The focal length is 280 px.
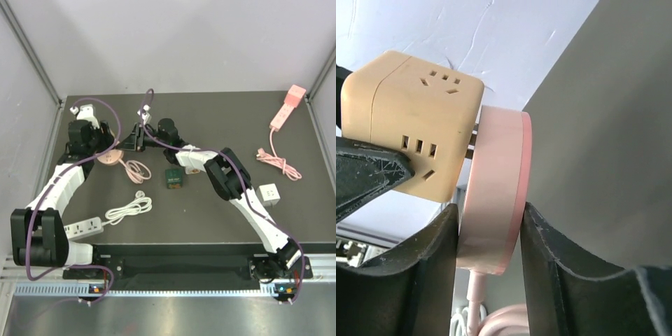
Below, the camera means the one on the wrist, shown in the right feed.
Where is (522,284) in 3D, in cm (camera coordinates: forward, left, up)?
(28.2, -1.9, -12.0)

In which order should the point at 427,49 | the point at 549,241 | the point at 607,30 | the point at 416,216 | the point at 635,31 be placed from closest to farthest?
the point at 549,241 < the point at 635,31 < the point at 607,30 < the point at 427,49 < the point at 416,216

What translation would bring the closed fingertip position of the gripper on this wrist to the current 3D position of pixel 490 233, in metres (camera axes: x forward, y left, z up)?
(-0.023, -0.001, -0.008)

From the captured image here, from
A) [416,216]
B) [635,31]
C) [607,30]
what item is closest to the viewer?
[635,31]

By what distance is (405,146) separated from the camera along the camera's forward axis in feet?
0.40

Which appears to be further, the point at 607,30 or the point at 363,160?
the point at 607,30

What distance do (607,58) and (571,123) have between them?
0.251 feet

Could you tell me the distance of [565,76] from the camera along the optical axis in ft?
1.18

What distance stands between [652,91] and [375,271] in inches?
9.21

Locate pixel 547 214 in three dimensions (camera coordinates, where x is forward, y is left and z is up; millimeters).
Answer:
(287, -45, -49)

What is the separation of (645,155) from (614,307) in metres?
0.19

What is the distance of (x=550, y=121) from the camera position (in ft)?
1.16

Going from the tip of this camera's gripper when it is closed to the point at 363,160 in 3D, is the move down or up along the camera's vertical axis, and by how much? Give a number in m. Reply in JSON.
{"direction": "up", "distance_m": 0.025}

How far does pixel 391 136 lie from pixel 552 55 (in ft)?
1.34

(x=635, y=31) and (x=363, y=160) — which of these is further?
(x=635, y=31)

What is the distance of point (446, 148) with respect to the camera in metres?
0.12

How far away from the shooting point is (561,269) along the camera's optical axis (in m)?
0.07

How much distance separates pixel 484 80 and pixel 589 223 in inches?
13.70

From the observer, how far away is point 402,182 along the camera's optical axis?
0.406 feet

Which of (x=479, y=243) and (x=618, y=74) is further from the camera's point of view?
(x=618, y=74)

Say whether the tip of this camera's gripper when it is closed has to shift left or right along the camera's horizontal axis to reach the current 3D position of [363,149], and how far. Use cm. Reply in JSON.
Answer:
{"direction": "left", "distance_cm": 5.4}

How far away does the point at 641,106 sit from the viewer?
8.87 inches

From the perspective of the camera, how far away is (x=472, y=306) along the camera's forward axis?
0.526ft

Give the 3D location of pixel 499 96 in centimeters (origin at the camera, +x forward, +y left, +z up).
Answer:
(51.4, 0.9, 13.3)

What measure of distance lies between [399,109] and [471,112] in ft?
0.10

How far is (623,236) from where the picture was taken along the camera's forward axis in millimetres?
196

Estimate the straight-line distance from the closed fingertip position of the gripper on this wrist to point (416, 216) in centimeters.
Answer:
66.1
